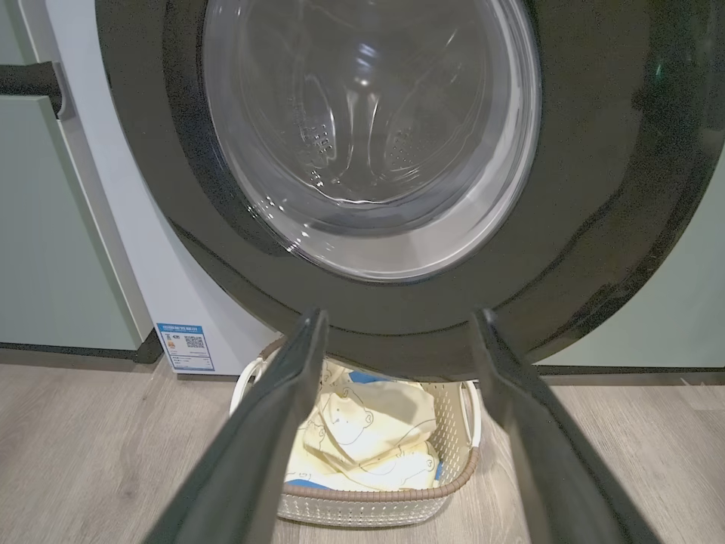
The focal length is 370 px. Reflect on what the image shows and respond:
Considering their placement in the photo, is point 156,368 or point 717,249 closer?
point 717,249

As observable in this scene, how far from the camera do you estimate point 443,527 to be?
49.9cm

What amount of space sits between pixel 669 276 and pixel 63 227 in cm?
83.0

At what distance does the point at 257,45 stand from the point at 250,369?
381mm

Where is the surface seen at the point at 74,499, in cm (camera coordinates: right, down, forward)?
(-39.8, 31.4, 53.5)

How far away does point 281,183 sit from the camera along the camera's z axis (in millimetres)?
454

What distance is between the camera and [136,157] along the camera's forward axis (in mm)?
391

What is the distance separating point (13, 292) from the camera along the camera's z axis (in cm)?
55.5

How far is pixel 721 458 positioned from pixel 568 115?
75.3cm

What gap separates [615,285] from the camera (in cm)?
22.4

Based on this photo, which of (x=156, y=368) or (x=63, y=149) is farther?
(x=156, y=368)

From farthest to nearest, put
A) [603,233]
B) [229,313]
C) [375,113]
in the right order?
[229,313]
[375,113]
[603,233]

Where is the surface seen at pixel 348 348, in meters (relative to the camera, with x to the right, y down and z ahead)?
(-0.015, 0.085, 0.411)

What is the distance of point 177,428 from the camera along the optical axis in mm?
621

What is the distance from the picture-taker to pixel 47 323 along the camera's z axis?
59.5 cm

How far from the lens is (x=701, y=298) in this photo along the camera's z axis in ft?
1.727

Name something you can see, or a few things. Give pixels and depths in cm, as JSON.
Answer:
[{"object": "pale yellow clothes", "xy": [362, 446], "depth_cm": 46.1}, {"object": "cream basket", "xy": [371, 505], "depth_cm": 41.3}]

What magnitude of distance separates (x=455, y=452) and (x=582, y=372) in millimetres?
364
